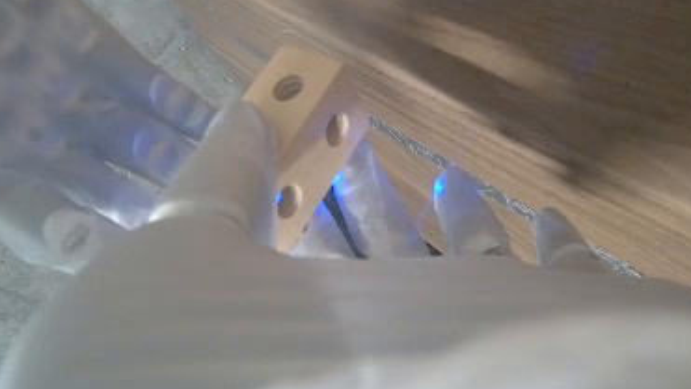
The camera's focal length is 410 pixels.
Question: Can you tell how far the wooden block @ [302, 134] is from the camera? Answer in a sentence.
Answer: It's 13.4 centimeters away.

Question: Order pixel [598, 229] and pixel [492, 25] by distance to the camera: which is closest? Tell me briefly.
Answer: Looks like pixel [492, 25].

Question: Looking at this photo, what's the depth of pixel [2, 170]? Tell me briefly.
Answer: Around 16.3 centimeters.

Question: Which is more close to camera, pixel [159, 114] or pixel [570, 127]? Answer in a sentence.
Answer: Pixel [570, 127] is closer.

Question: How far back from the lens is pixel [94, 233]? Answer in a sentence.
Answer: I'd estimate 15.6 centimeters.

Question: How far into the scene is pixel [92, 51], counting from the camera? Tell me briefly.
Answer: About 18.7 centimeters from the camera.

